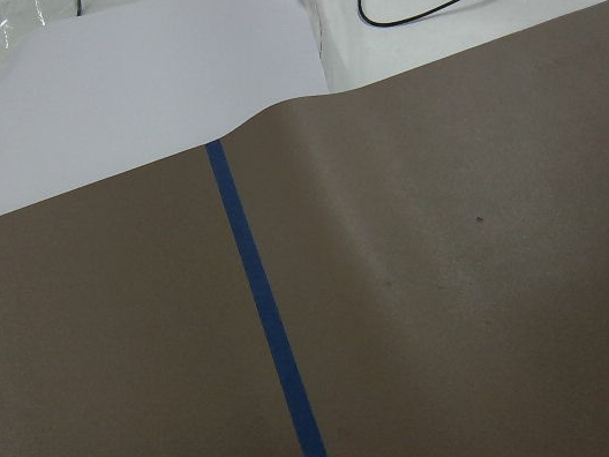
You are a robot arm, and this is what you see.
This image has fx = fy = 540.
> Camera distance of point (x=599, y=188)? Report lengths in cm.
29
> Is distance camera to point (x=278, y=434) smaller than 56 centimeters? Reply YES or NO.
YES
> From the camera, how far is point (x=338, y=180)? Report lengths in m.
0.31
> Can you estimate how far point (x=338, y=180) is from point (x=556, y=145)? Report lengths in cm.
12
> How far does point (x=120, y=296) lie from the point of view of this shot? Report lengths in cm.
29
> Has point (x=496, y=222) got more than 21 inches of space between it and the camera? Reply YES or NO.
NO
